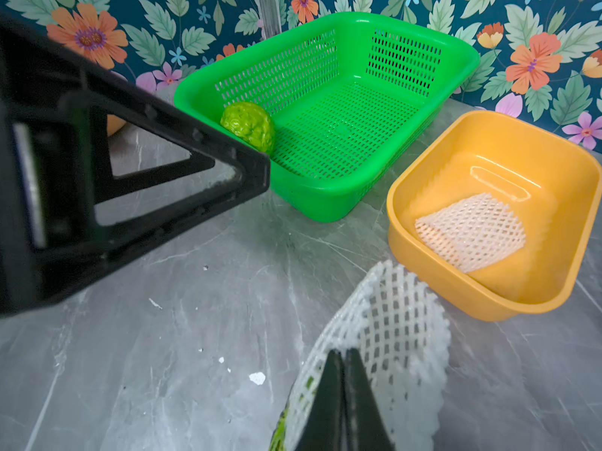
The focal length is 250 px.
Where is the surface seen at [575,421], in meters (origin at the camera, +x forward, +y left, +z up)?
(0.174, -0.217, -0.146)

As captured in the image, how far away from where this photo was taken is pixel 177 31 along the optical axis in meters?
0.56

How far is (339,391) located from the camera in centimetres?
7.3

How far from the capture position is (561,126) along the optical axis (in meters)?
0.35

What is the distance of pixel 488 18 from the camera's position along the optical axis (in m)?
0.35

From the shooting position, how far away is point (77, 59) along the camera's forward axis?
78 millimetres

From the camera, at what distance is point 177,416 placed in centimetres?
21.7

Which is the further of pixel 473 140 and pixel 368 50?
pixel 368 50

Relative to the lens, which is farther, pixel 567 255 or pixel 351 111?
pixel 351 111

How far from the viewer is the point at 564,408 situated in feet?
0.59

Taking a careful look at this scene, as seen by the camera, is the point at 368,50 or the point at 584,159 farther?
the point at 368,50

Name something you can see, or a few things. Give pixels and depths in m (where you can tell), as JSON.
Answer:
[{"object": "held foam net", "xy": [393, 324]}, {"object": "bare custard apple", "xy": [248, 125], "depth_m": 0.316}, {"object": "yellow tub", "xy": [487, 132], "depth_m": 0.309}, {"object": "flat foam net", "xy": [472, 232]}]

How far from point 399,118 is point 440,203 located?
0.584 feet

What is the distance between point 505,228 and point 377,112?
0.27 metres

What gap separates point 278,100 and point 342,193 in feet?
0.89

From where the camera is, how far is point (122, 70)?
535 mm

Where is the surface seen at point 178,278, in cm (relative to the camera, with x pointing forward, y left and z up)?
(28.5, 12.4, -5.1)

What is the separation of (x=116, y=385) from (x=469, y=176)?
0.43 m
